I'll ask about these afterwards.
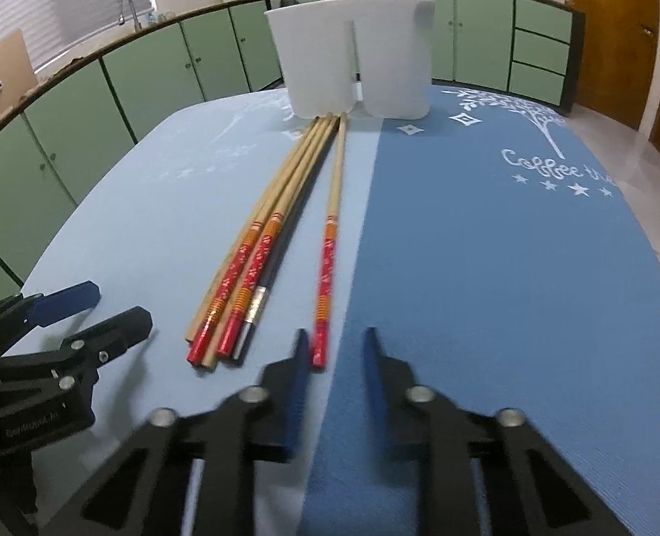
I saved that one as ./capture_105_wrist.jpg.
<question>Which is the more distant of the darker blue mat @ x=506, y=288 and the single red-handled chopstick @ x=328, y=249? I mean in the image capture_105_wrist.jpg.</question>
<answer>single red-handled chopstick</answer>
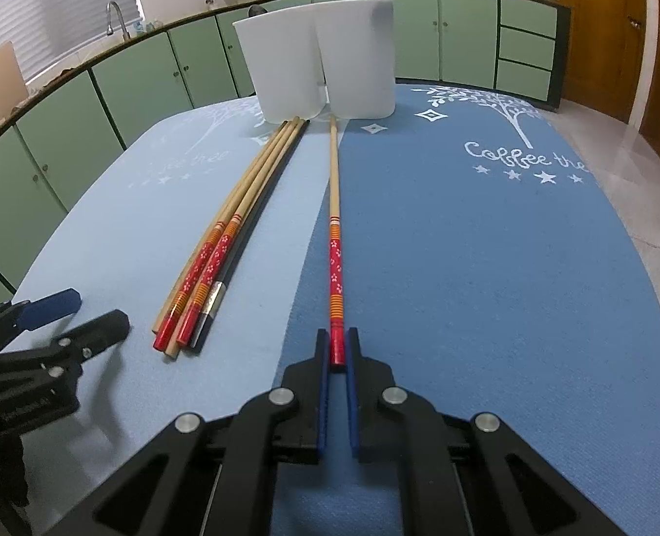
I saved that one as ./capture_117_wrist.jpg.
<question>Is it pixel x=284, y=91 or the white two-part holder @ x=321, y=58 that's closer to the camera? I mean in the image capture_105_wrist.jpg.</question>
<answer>white two-part holder @ x=321, y=58</answer>
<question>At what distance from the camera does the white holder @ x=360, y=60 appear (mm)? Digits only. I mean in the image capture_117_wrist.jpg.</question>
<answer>215</answer>
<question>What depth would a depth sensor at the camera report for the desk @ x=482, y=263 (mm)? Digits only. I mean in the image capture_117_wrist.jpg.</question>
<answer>141</answer>
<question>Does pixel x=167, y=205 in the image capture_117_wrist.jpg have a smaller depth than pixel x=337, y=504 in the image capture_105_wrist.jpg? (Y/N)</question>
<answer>N</answer>
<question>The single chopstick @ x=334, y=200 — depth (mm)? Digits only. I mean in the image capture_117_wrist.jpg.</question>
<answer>182</answer>
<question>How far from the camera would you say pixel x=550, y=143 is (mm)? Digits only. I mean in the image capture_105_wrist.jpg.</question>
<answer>207</answer>
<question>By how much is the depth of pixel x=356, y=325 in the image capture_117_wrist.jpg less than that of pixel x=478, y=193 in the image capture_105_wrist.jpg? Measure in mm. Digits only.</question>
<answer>43</answer>
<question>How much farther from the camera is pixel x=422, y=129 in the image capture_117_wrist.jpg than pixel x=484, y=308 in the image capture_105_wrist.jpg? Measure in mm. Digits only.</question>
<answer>111</answer>
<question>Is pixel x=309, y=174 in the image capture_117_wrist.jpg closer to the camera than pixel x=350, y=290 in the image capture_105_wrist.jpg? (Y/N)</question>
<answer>N</answer>
